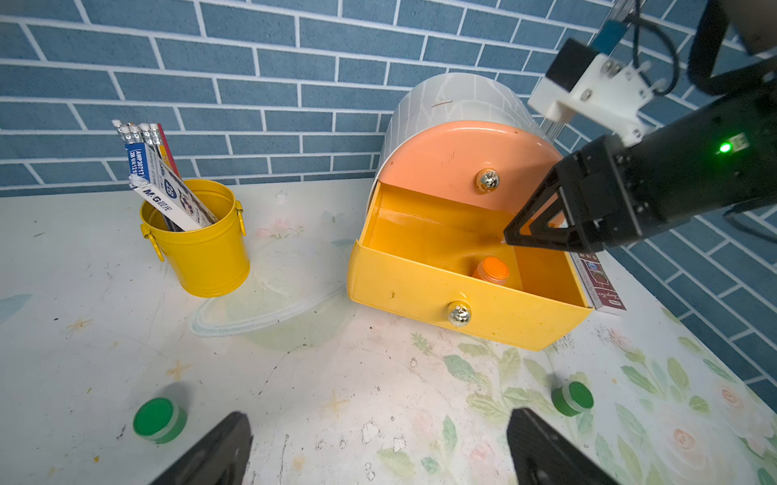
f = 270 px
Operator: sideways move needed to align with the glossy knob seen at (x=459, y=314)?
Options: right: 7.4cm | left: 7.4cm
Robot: right: 7.4cm
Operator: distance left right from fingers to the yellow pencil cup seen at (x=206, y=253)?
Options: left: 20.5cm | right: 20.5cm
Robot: left: 20.5cm
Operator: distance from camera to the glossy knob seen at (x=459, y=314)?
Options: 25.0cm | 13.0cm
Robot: 25.0cm
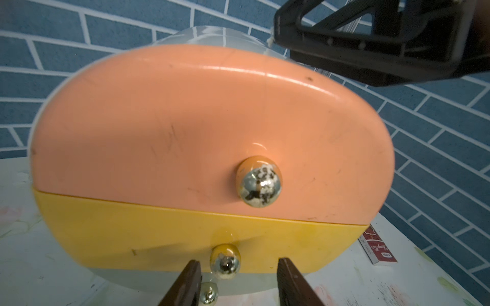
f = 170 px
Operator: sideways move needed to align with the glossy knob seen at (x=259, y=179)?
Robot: right: 0.8cm
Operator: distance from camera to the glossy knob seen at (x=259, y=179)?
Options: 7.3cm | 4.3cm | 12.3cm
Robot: 7.3cm
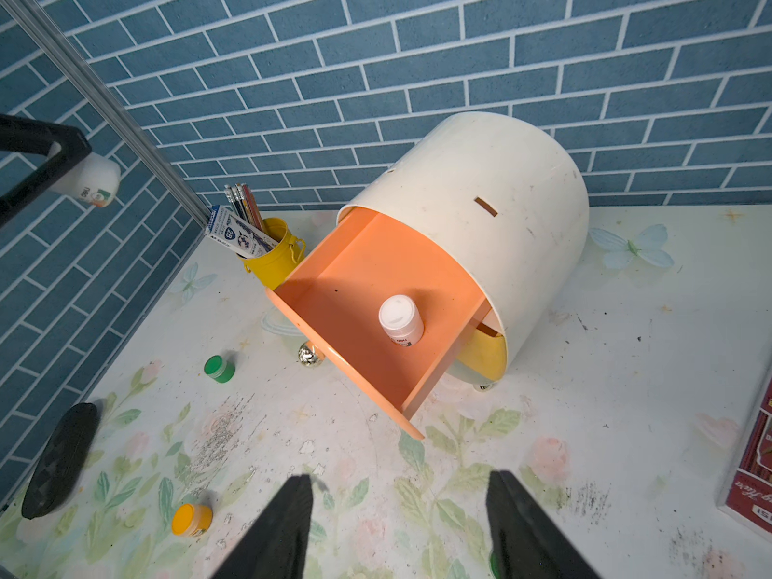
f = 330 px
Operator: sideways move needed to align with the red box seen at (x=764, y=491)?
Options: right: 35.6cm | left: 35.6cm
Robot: right: 35.6cm
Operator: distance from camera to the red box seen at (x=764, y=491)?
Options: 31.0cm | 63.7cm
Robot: 31.0cm
